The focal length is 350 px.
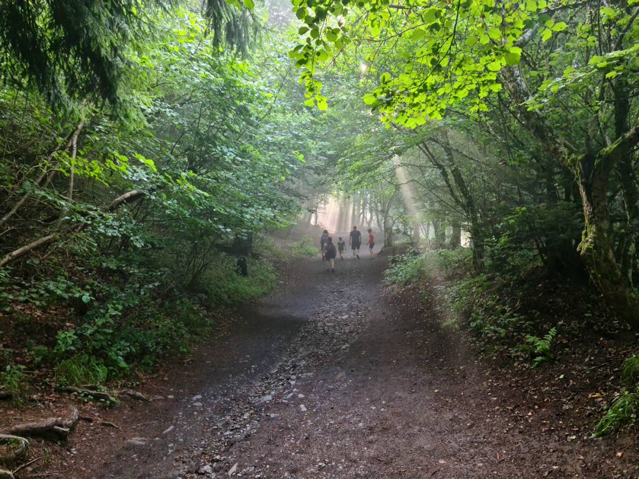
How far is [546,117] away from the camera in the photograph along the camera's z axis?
586cm

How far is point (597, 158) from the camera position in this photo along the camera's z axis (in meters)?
4.76

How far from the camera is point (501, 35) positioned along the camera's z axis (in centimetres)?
467

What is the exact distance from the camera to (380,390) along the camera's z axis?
6.32 meters

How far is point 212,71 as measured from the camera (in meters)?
8.28

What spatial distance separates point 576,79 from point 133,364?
28.0 ft

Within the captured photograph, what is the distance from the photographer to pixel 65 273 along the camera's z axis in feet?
20.6

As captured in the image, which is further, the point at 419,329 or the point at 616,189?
the point at 419,329

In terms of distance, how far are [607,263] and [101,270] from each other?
32.3ft

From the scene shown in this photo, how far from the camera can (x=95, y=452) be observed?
449 centimetres

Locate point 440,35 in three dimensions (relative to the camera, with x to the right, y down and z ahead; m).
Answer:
(1.37, -2.31, 3.97)

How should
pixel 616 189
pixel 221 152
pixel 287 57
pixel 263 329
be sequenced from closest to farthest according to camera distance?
pixel 616 189, pixel 221 152, pixel 263 329, pixel 287 57

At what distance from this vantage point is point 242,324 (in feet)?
34.8

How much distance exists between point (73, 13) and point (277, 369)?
6911 millimetres

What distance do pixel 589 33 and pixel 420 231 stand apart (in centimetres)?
3363

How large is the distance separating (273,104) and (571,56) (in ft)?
24.1

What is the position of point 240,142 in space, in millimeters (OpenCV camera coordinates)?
(-2219, -2730, 9898)

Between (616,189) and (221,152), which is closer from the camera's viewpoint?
(616,189)

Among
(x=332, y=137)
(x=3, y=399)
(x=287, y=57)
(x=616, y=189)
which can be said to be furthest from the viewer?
(x=332, y=137)

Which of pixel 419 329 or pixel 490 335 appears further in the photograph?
pixel 419 329

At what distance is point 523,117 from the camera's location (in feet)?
19.4

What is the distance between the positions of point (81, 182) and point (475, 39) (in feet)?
26.6

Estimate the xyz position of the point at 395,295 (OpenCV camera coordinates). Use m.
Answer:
(2.74, 2.02, 12.59)
